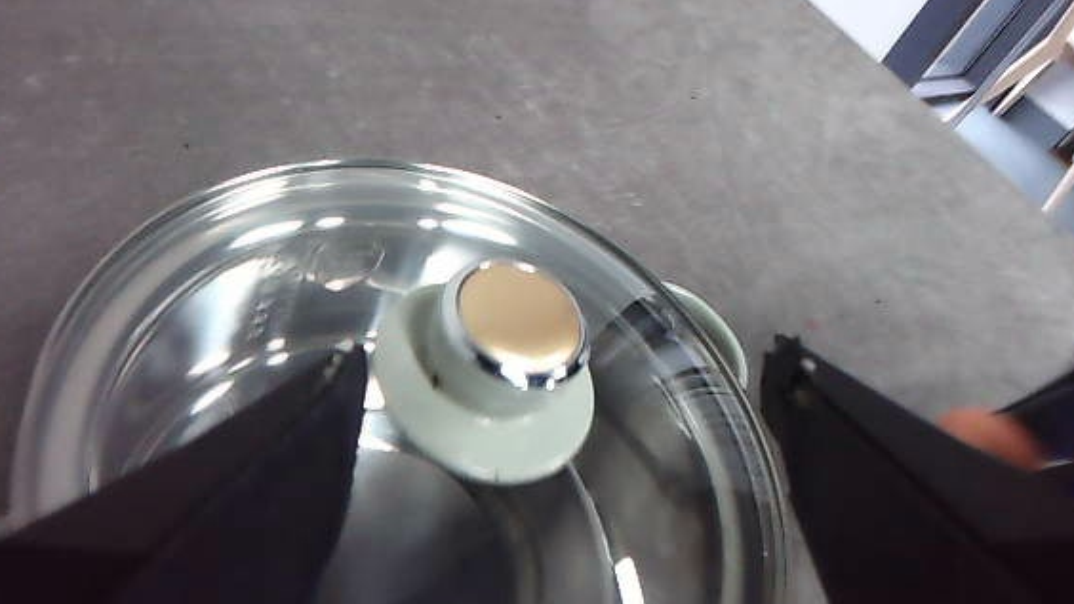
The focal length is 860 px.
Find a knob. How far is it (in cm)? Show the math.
Pixel: (501, 343)
Opposite edges: (471, 266), (493, 480)
Size in the image = √((493 - 471)² + (480 - 266)²) = 215 px
Real size ≈ 6.1 cm
Distance from the camera = focal length · real size / size in the image = 860 · 6.1 / 215 = 24.4 cm
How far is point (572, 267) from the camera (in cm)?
36.2
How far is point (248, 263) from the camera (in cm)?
31.2
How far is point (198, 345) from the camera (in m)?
0.303
